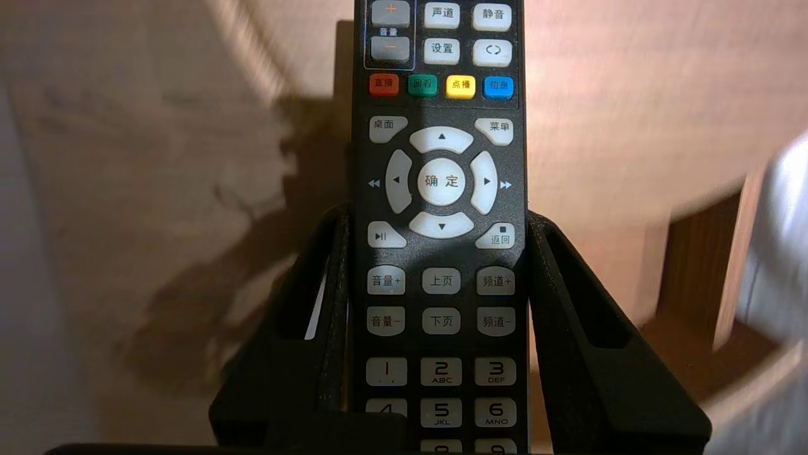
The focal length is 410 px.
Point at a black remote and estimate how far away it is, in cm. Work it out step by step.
Pixel: (439, 294)
Opposite edges: (352, 226), (526, 226)
Span in the image = 526 − 352 = 174 px
True span ≈ 3.8 cm
Depth = focal length × true span ÷ span in the image = 410 × 3.8 ÷ 174 = 9.0 cm
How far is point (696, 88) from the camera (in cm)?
23.2
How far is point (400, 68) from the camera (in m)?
0.09
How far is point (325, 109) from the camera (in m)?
0.23
